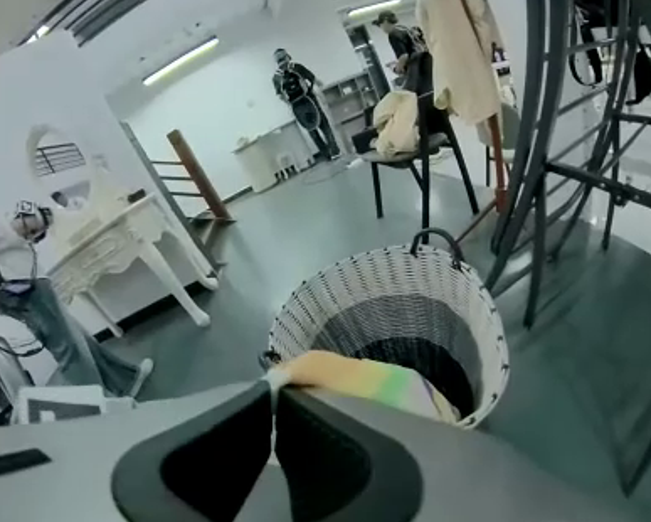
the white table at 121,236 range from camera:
0.99 m
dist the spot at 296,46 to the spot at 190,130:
2.19 m
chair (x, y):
424,154
